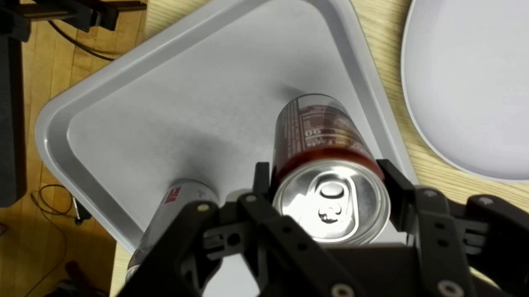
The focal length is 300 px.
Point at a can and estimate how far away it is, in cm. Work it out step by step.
Location: (331, 195)
Edges: (272, 168), (380, 168)
Apparent size = 380 − 272 = 108 px
Actual size ≈ 5.0 cm
Distance from the camera = focal length × actual size ÷ apparent size = 300 × 5.0 ÷ 108 = 13.9 cm
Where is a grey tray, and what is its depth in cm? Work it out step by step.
Location: (166, 119)
Edges: (42, 158), (377, 75)
Apparent size = √((377 − 42)² + (158 − 75)²) = 345 px
Actual size ≈ 30.7 cm
Distance from the camera = focal length × actual size ÷ apparent size = 300 × 30.7 ÷ 345 = 26.7 cm
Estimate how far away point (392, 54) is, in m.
0.252
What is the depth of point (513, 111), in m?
0.268
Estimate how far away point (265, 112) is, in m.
0.274
